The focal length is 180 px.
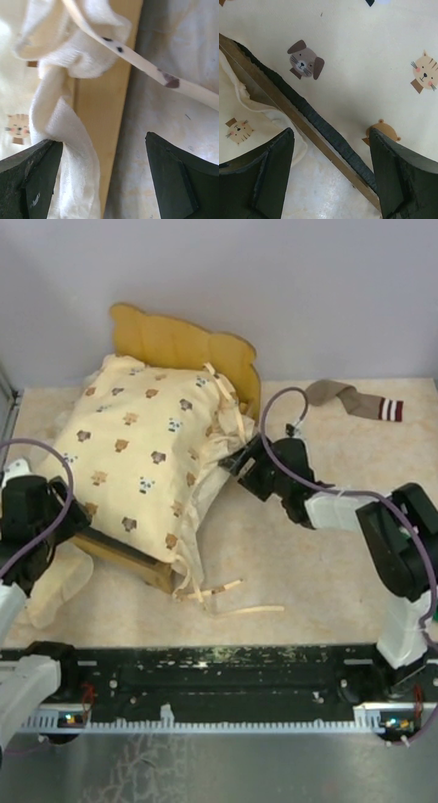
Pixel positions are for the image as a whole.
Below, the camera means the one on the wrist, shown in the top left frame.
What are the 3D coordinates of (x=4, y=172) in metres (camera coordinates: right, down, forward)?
(-0.040, 0.024, 0.068)

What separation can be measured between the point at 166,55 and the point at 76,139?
129mm

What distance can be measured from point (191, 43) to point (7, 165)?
0.565 feet

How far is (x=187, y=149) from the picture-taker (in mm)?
178

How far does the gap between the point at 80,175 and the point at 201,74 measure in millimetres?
137

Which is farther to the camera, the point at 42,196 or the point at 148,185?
the point at 148,185

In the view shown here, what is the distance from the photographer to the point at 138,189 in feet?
0.796

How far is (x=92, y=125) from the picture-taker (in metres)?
0.169

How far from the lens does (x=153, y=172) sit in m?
0.129

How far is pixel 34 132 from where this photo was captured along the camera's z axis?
0.118 meters

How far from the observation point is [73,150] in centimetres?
13.2

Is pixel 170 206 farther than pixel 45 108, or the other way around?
pixel 45 108

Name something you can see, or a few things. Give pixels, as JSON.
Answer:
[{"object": "wooden rail", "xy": [99, 105]}]

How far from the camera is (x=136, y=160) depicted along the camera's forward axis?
0.791 feet

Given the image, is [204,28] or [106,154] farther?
[106,154]

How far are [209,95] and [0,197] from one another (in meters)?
0.157

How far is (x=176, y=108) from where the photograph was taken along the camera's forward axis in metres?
0.185

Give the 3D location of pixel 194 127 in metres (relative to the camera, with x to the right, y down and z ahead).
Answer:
(0.081, 0.017, 0.170)
